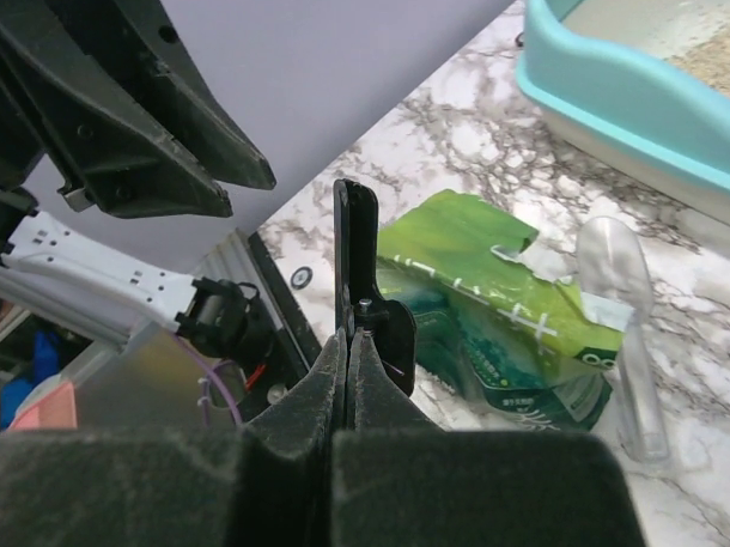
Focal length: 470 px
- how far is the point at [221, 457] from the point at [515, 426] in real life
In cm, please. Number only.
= 46.7
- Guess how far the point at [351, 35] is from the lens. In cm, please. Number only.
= 77.7
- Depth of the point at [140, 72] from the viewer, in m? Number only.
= 0.215
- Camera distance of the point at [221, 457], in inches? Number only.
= 1.3
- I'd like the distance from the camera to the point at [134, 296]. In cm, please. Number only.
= 54.0
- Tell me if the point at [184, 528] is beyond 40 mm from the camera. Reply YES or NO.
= NO
